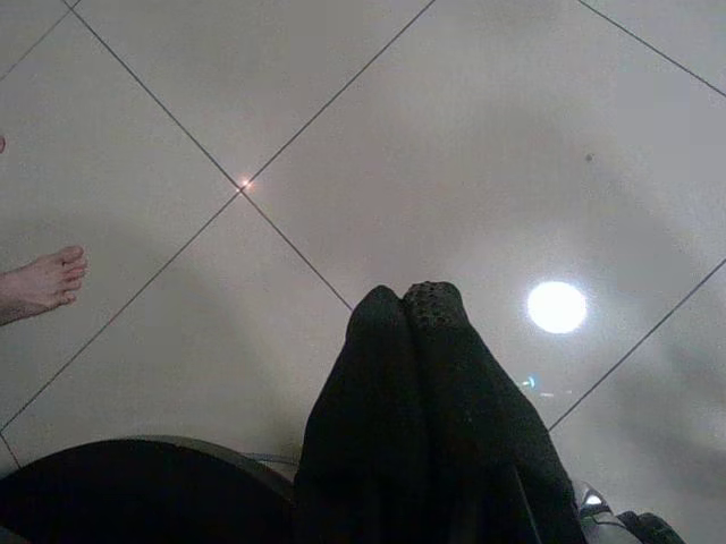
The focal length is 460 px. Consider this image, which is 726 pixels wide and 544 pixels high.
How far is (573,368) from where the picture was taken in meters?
0.58

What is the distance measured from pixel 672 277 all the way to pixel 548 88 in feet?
0.98

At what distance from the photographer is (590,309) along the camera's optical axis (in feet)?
1.92

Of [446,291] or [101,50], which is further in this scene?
[101,50]

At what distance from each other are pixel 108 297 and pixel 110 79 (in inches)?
15.52

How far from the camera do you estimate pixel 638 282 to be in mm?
580

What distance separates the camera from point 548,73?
64.1 cm

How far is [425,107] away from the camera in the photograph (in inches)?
26.42

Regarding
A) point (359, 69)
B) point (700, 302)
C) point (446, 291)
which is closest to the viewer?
point (446, 291)

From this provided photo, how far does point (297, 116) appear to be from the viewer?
71.8 centimetres

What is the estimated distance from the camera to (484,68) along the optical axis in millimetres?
661

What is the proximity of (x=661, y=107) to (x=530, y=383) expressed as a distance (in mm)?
404

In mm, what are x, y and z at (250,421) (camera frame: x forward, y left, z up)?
(646, 163, -211)

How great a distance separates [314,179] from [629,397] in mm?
512

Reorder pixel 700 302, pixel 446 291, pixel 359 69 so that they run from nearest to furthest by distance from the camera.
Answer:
pixel 446 291 → pixel 700 302 → pixel 359 69

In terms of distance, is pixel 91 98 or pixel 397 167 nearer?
pixel 397 167

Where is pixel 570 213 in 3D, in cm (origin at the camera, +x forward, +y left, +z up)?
(60.7, -26.9, 7.6)

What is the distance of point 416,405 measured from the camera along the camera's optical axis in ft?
0.21

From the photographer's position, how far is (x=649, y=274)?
1.898 ft

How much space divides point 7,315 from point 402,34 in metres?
0.77

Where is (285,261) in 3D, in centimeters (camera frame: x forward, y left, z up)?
(68.2, 11.9, 1.5)

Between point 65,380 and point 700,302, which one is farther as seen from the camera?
point 65,380

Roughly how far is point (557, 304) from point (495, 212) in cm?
14.5
